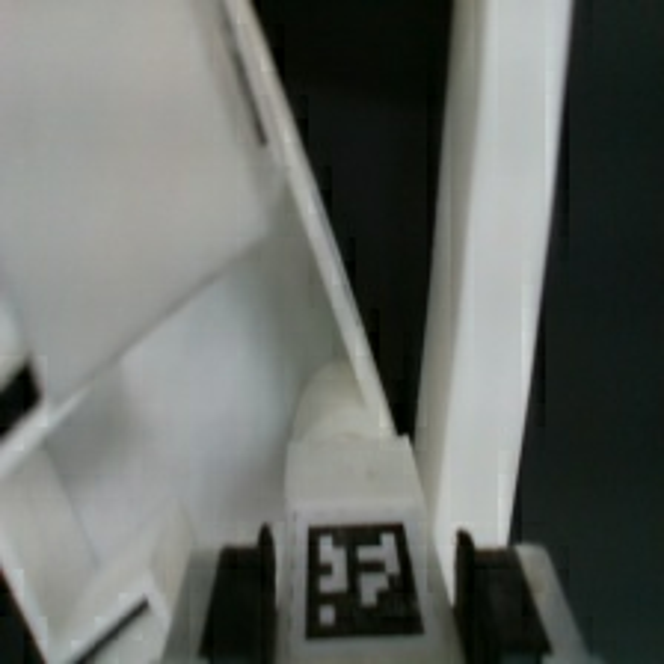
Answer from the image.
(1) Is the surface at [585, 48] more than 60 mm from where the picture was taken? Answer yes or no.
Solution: yes
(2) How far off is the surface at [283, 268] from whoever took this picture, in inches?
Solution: 5.6 in
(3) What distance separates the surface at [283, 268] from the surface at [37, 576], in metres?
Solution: 0.084 m
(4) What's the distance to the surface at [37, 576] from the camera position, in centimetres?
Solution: 13.1 cm
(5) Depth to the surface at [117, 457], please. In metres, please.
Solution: 0.150 m
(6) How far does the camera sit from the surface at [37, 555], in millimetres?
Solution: 133 mm
